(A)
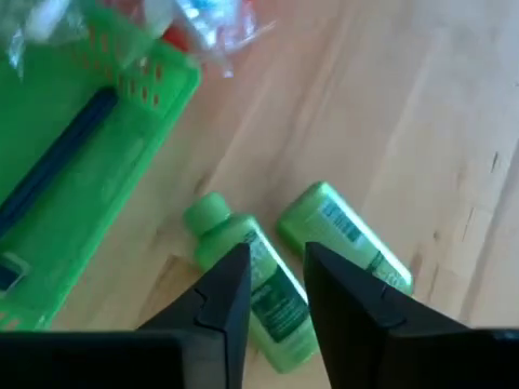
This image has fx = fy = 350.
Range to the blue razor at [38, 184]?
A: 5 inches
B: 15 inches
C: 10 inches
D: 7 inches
D: 7 inches
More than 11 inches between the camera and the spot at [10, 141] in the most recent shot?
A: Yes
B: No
B: No
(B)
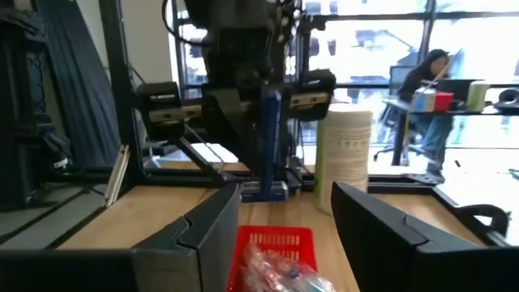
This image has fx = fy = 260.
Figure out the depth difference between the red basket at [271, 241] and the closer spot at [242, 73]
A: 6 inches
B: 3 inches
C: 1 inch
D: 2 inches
A: 6 inches
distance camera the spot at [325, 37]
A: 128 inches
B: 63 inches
A: 128 inches
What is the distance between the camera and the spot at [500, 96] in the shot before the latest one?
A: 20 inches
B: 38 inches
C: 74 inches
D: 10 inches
D: 10 inches
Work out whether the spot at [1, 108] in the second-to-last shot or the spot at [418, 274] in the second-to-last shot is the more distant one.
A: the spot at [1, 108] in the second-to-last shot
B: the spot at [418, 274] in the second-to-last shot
B: the spot at [418, 274] in the second-to-last shot
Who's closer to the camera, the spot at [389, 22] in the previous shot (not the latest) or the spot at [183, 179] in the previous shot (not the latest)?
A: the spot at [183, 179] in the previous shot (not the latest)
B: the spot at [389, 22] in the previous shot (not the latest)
A: the spot at [183, 179] in the previous shot (not the latest)
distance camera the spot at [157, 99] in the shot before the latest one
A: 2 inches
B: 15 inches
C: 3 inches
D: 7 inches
D: 7 inches
